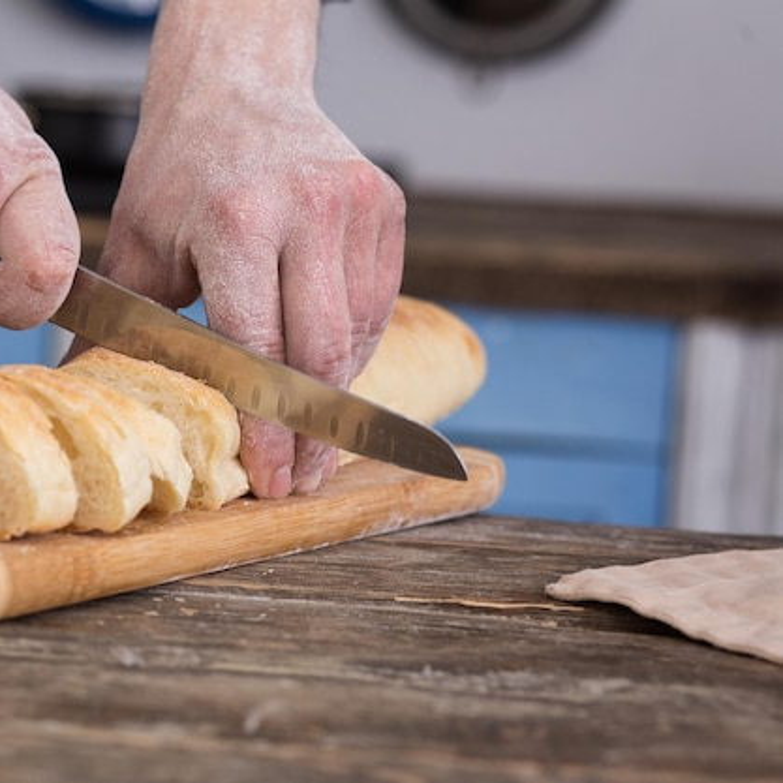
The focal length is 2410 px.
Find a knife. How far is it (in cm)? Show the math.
Pixel: (252, 376)
Opposite edges: (68, 297), (466, 474)
Span in the image = sqrt((466 - 68)**2 + (474 - 297)**2) = 436 px
Actual span ~ 14.9 cm
Depth = focal length * actual span / span in the image = 2410 * 14.9 / 436 = 82.4 cm
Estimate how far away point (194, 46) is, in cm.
91.3
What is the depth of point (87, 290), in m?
0.83
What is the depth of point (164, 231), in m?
0.88
